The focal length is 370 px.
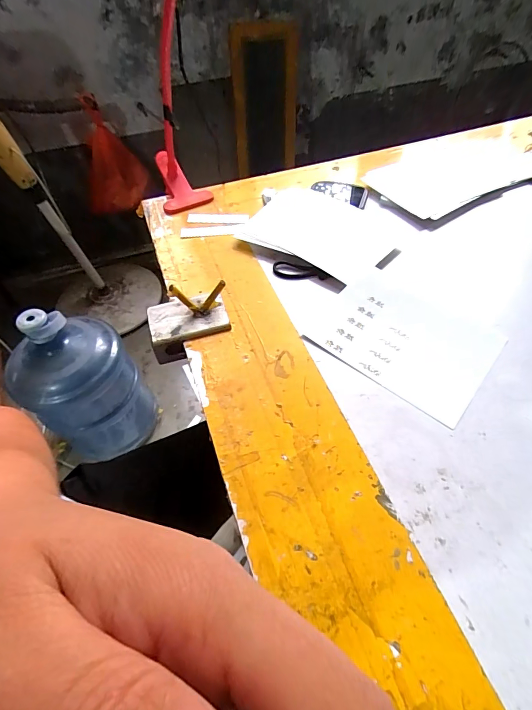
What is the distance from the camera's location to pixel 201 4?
119.1cm

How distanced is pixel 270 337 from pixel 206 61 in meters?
1.313

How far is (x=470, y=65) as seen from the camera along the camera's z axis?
4.604ft

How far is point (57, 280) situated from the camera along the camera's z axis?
1463mm

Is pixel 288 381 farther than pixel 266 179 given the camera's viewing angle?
No

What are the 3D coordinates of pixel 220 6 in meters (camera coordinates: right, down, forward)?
(-0.139, -1.078, 1.115)

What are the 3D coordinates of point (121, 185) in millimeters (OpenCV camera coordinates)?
(-505, -595, 1291)

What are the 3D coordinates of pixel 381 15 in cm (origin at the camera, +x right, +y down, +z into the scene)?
(37.3, -109.1, 114.2)

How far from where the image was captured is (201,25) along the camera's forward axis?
110.8cm

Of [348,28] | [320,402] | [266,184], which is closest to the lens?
[320,402]

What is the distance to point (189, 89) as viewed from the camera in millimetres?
1271

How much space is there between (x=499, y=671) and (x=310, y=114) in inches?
66.60

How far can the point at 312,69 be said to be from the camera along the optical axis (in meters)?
1.298

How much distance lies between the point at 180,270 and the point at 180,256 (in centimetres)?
2.5

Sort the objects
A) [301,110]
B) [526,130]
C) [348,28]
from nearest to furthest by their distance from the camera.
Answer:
[526,130] < [348,28] < [301,110]

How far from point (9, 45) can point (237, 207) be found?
110.2 cm

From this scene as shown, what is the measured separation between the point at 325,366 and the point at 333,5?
141.9 centimetres

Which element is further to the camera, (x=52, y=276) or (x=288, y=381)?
(x=52, y=276)

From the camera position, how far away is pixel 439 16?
1.242 m

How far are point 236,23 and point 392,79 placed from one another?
0.606 m

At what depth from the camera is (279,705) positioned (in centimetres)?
6.5

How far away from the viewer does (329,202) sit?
1.621 ft

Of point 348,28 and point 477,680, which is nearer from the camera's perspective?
point 477,680
